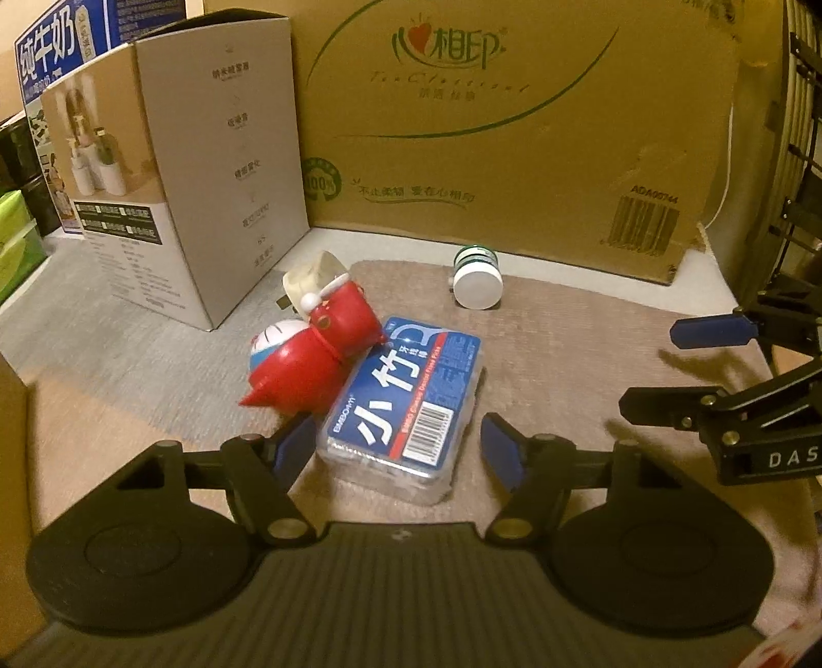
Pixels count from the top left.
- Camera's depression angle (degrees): 46 degrees
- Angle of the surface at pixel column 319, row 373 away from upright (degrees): 30 degrees
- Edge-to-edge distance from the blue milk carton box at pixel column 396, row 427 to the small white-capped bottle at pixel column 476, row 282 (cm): 5 centimeters
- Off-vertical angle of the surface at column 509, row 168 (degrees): 0 degrees
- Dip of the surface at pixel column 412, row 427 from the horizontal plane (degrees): 3 degrees
